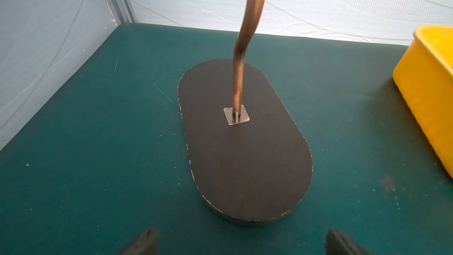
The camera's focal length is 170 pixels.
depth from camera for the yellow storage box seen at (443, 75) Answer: 19.1cm
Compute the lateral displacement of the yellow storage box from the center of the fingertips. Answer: right 22.0cm
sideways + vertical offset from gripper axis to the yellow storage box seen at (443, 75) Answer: right 22.0cm, up 6.2cm
